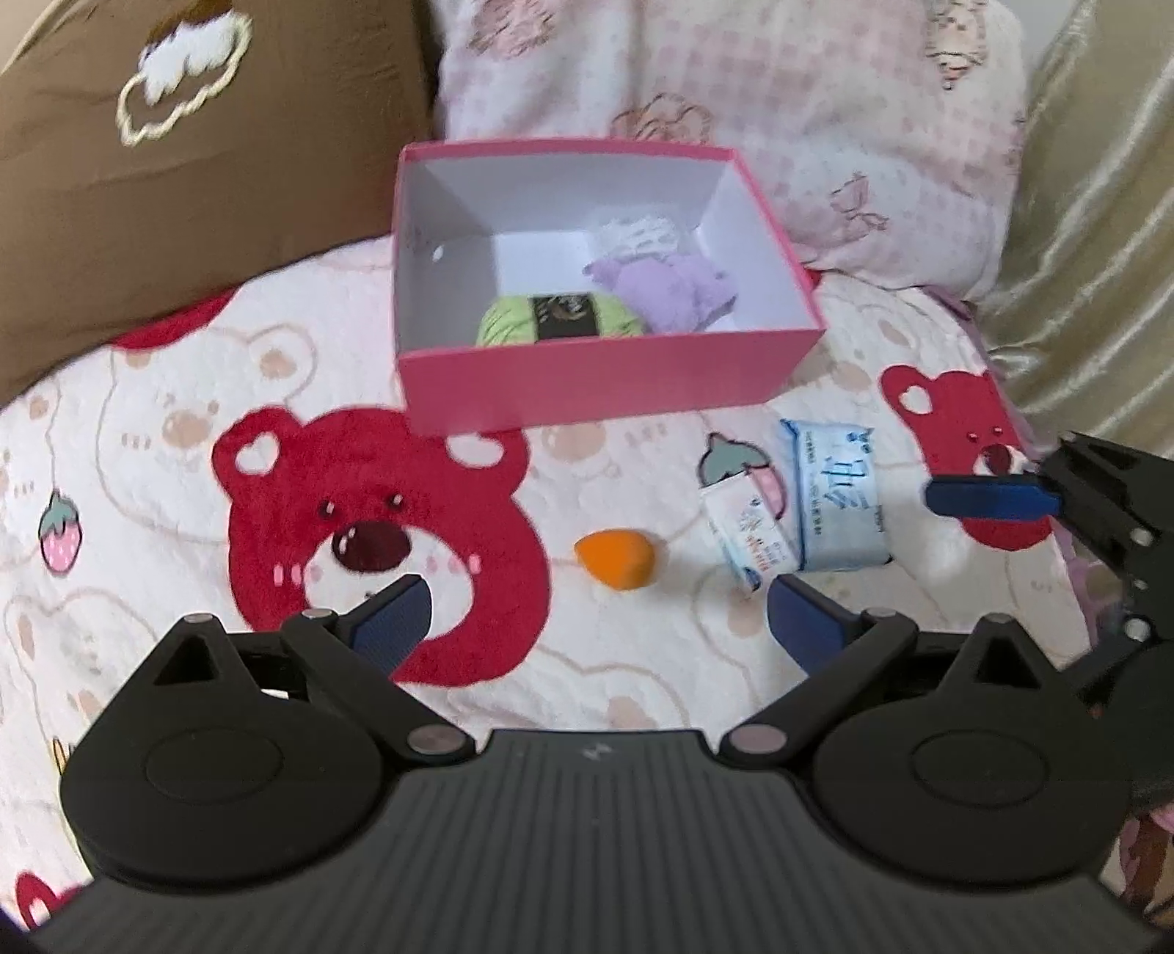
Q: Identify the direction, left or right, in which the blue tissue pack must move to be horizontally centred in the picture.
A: left
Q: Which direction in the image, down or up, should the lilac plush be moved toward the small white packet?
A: down
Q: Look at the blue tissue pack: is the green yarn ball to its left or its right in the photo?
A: left
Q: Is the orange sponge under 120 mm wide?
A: Yes.
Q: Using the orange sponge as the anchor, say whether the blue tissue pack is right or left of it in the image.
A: right
